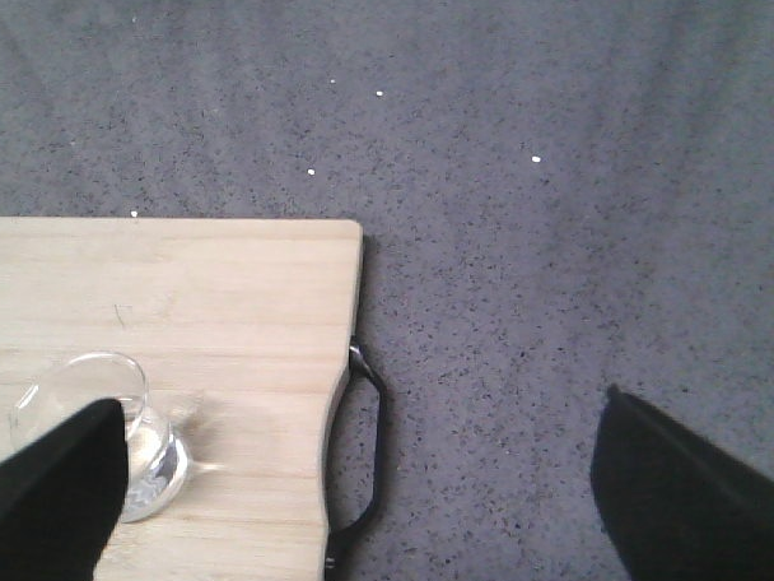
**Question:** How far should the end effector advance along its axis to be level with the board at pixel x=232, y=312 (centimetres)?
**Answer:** 20.4

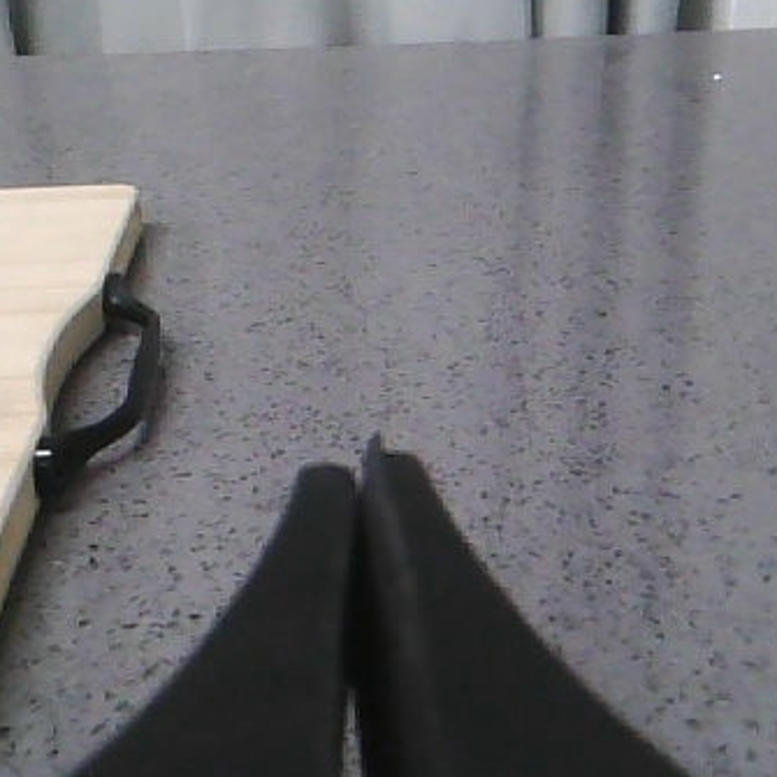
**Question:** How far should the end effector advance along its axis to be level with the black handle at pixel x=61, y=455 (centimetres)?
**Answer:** 14.9

